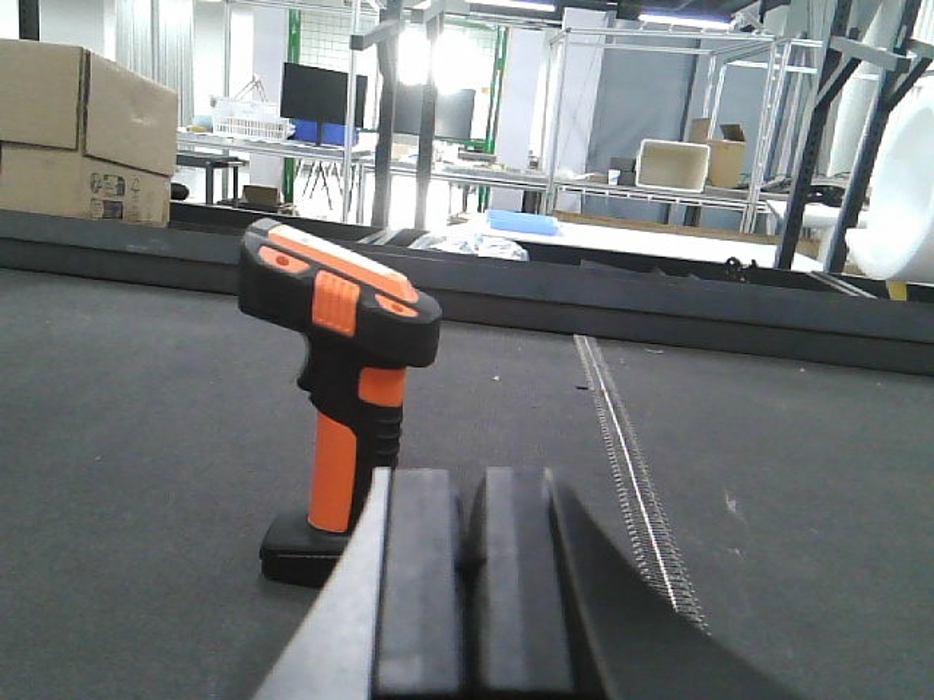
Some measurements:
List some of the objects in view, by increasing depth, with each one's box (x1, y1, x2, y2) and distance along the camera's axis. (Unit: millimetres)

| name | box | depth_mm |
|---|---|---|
| orange and black barcode scanner | [239, 219, 441, 586] | 336 |
| brown cardboard box | [0, 39, 177, 225] | 943 |
| white plastic roll | [846, 95, 934, 283] | 1329 |

